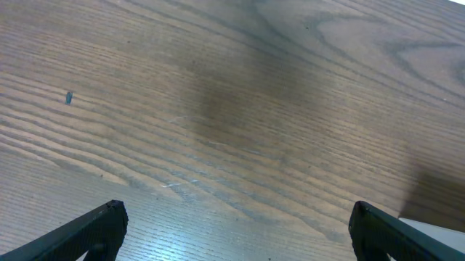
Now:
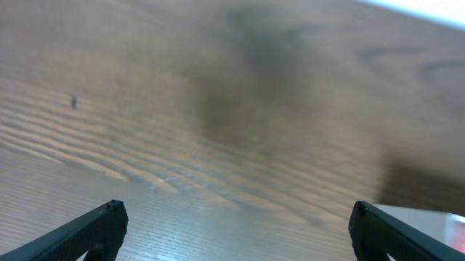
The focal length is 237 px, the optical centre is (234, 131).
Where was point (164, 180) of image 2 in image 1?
[167, 185]
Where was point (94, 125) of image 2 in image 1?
[92, 124]
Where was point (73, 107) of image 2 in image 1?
[69, 103]
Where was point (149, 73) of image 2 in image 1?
[152, 67]
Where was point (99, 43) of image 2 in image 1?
[99, 33]
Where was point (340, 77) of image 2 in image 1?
[362, 75]
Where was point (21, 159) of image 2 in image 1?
[11, 160]
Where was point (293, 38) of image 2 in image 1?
[311, 31]
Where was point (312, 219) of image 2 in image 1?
[329, 232]
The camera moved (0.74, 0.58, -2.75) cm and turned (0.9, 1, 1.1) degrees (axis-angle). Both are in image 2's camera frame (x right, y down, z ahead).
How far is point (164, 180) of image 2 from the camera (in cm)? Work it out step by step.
Match in image 1: (167, 185)
Lens distortion: small
Without the rotation = (167, 185) rotated by (-0.9, -1, -1.1) degrees = (163, 191)
Disparity in y = 191 - 180 = 11 px
Pixels from centre = 191 - 131 = 60 px
Depth = (focal length * move down - pixels from centre * move ahead) / disparity = (237 * 0.58 - 60 * (-2.75)) / 11 = (137.46 - (-165)) / 11 = 302.46 / 11 = 27.5 cm
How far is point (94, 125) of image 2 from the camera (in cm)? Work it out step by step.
Match in image 1: (92, 124)
Lens distortion: small
Without the rotation = (92, 124) rotated by (-0.9, -1, -1.1) degrees = (86, 130)
Disparity in x = 86 - 94 = -8 px, too small to triangulate
Depth ≈ 28.3 cm
